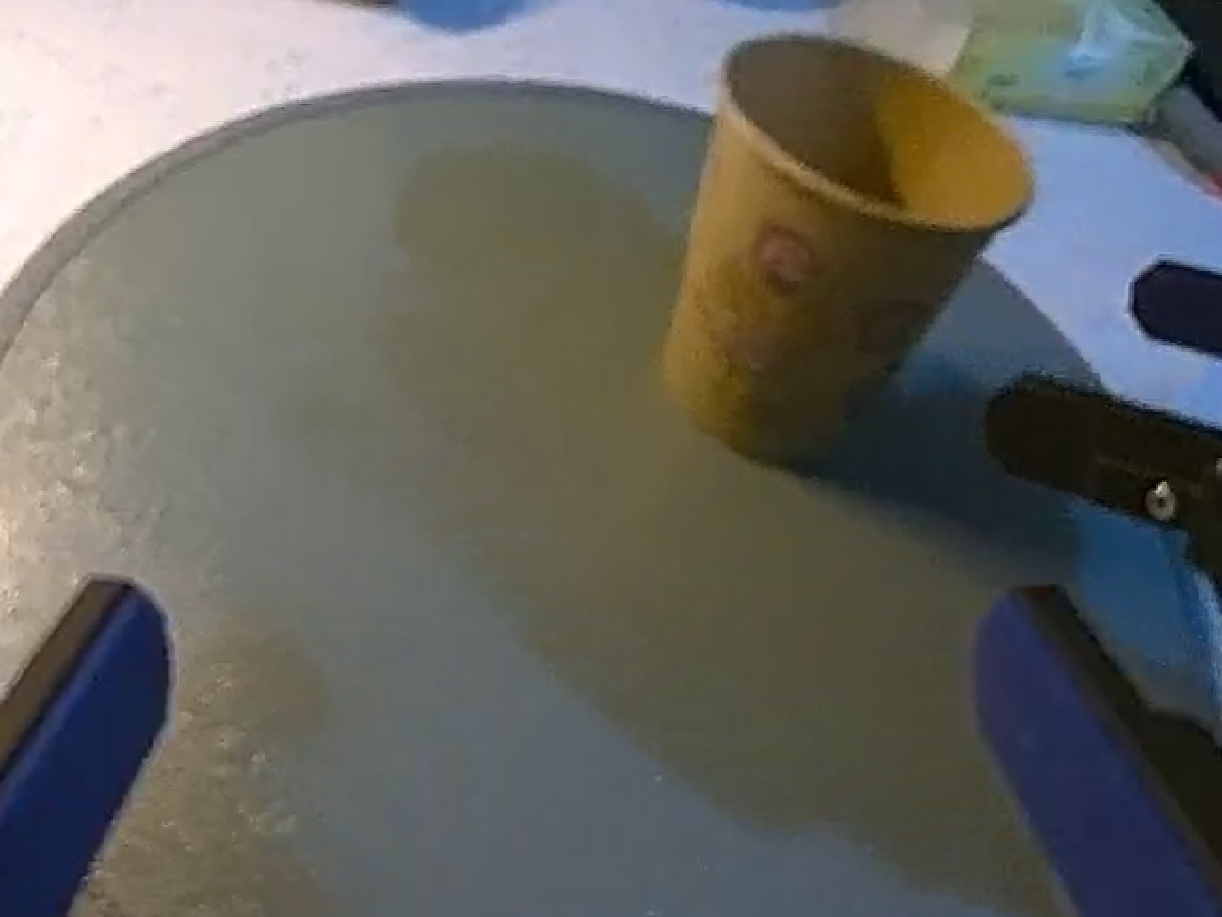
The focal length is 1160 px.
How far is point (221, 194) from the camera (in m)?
0.305
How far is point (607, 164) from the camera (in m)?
0.358
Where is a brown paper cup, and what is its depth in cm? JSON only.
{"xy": [857, 279], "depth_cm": 23.4}
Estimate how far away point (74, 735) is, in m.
0.092
